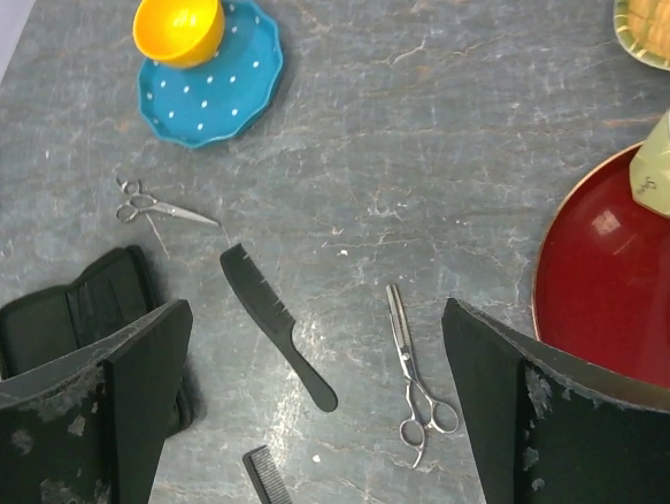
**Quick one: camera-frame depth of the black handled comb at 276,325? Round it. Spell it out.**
forty-seven centimetres

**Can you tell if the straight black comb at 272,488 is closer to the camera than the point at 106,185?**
yes

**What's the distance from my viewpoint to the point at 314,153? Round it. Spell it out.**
fifty centimetres

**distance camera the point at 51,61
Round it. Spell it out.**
sixty-four centimetres

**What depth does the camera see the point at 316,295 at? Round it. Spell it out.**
forty-seven centimetres

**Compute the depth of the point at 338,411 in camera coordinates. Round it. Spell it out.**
forty-four centimetres

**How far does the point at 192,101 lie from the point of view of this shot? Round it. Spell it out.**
fifty-five centimetres

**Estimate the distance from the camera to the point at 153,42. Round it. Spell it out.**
fifty-three centimetres

